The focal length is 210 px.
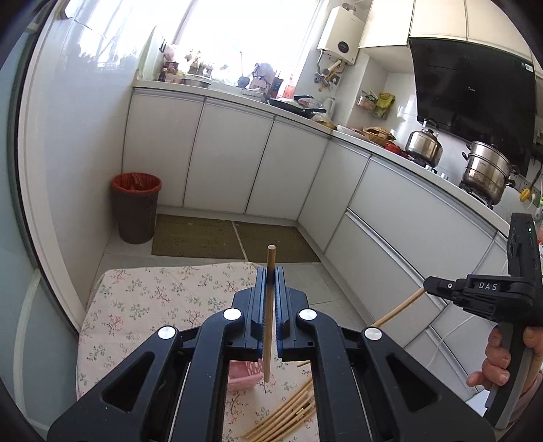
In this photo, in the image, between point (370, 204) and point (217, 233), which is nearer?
point (370, 204)

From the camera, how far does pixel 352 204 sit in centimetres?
106.4

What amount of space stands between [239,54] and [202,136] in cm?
96.1

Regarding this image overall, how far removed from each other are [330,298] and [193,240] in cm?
80.9

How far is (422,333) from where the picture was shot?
589 millimetres

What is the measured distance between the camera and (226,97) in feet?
3.019

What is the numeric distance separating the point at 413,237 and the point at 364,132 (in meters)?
0.954

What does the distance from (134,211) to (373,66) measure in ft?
6.624

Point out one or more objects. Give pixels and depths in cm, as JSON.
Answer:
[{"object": "small table", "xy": [136, 306], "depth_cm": 39.6}, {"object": "pink basket", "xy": [243, 372], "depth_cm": 32.1}, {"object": "red-lined bin", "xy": [136, 207], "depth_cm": 80.8}]

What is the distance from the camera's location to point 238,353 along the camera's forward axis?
0.064m

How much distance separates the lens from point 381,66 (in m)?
1.262

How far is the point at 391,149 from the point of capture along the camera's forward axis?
1.136m

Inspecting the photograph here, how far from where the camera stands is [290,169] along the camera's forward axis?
129.5 centimetres

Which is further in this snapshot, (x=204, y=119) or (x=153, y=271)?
(x=204, y=119)

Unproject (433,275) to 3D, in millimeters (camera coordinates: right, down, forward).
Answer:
(623, 204, 610)

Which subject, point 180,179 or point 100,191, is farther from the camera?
point 180,179

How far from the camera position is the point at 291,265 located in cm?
119.9

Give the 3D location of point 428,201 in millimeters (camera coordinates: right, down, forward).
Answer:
(627, -85, 661)
